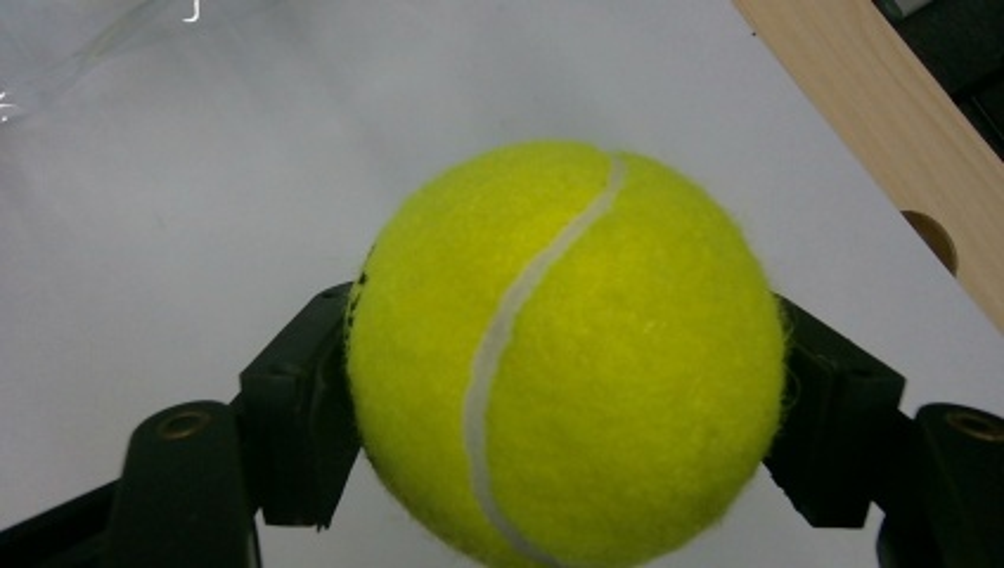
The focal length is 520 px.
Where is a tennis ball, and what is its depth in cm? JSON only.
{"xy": [567, 339], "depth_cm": 5.6}
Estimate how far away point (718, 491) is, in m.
0.062
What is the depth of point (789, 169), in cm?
25.7
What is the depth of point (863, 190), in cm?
25.8
